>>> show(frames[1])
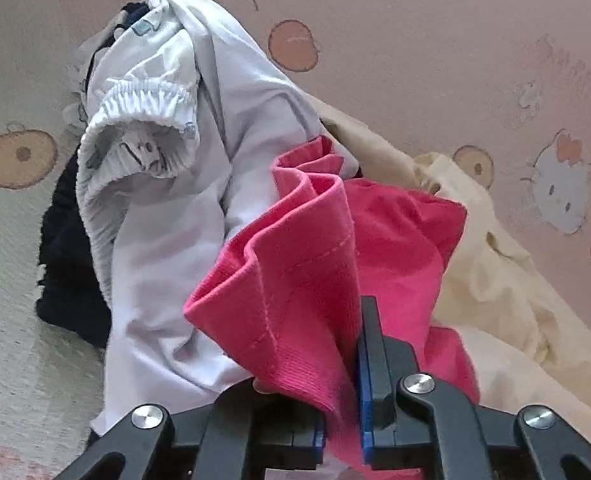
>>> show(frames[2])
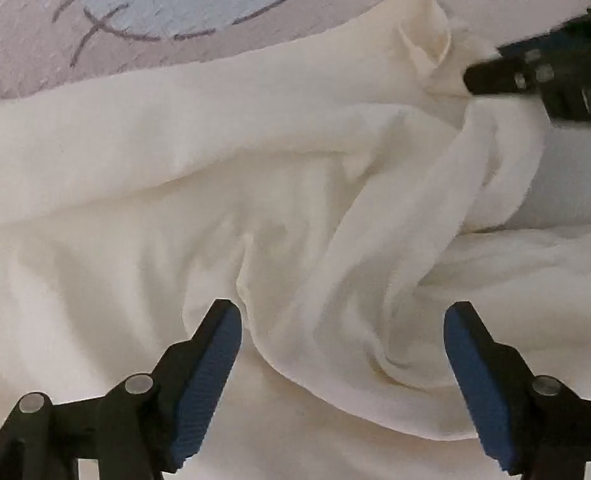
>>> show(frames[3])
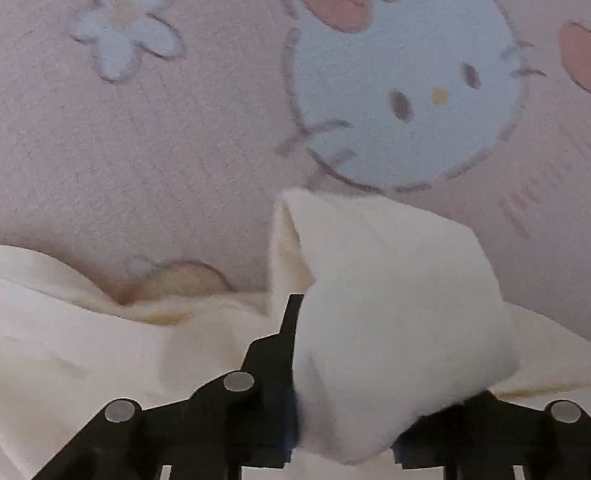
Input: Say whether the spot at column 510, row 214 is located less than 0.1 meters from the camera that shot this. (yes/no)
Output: No
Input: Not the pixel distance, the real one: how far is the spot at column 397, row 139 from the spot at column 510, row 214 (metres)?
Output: Approximately 0.085 meters
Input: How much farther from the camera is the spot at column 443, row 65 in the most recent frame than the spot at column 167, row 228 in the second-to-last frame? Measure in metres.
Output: 0.051 meters
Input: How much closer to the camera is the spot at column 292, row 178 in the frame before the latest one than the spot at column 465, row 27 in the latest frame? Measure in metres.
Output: 0.042 meters
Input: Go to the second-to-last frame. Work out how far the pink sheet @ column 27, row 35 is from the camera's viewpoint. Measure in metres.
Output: Approximately 0.137 meters
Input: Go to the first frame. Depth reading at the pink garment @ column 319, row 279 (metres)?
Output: Approximately 0.091 meters
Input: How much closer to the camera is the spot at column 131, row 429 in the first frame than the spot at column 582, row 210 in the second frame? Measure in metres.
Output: 0.098 meters
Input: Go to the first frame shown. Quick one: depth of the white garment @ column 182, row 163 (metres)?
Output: Approximately 0.153 meters
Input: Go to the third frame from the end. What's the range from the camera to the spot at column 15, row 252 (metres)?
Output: Approximately 0.218 meters
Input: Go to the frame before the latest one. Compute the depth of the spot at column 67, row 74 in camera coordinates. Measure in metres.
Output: Approximately 0.148 meters
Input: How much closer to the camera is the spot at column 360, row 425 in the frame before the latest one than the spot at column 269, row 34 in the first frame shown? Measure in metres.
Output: 0.246 meters
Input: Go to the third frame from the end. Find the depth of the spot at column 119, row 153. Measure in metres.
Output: Approximately 0.146 meters
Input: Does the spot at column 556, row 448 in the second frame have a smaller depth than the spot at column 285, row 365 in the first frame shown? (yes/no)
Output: Yes
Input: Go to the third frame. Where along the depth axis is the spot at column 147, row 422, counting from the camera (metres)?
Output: Approximately 0.071 meters
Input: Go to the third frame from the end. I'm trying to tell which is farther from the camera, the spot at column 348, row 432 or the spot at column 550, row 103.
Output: The spot at column 550, row 103
